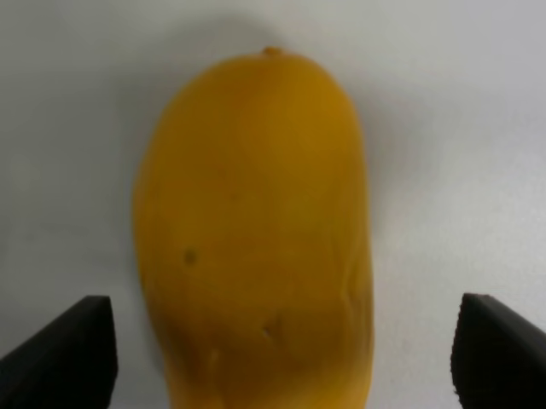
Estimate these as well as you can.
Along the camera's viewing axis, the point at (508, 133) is 6.2 in out.
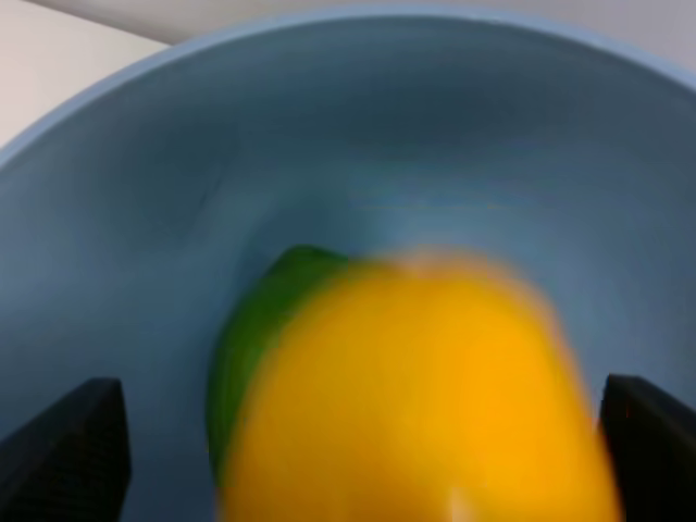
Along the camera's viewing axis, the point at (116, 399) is 4.5 in out.
